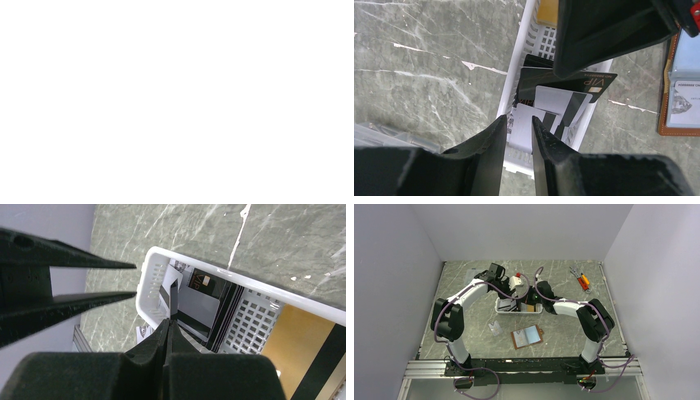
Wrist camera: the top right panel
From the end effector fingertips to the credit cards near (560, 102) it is 6.2 cm.
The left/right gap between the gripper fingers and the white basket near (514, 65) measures 0.9 cm to the left.
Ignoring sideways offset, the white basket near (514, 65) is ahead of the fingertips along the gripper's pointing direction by 7.8 cm.
